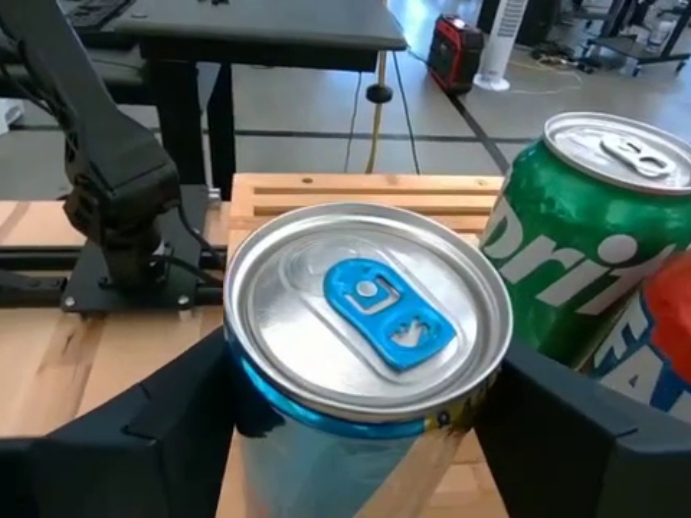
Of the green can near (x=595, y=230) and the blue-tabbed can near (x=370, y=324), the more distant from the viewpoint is the green can.
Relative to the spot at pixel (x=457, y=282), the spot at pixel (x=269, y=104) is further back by 268.8 cm.
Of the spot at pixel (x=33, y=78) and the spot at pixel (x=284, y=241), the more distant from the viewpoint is the spot at pixel (x=33, y=78).
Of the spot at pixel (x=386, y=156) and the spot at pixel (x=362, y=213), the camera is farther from the spot at pixel (x=386, y=156).
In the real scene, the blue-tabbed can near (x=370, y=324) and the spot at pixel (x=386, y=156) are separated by 244.5 cm, point to point.
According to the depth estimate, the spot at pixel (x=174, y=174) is 39.7 cm from the camera.
